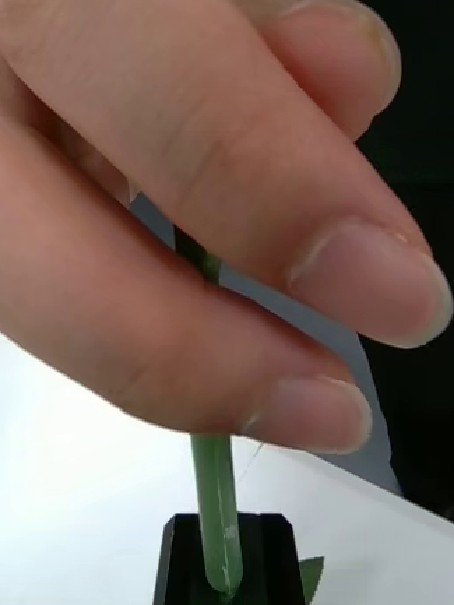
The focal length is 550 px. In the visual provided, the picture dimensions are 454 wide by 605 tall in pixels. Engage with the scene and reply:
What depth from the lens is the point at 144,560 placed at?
0.414 m

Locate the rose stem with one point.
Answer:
(215,493)

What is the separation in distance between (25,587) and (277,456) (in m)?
0.212

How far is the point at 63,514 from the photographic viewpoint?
455 mm

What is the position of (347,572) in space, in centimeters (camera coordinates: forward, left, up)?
(37.6, -7.9, -17.7)

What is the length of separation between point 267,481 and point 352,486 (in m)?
0.064

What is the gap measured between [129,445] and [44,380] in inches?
5.19

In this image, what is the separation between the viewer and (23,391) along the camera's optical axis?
0.554 meters

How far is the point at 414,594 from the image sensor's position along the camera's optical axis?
14.10 inches

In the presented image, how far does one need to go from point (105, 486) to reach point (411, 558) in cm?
23.8

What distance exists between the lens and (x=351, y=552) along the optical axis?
383mm

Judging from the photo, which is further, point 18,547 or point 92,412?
point 92,412

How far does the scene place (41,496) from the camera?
47.0 cm

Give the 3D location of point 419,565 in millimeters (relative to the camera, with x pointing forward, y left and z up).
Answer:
(368, -124, -169)

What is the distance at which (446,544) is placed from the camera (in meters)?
0.372

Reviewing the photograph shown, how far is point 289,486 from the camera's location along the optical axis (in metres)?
0.424
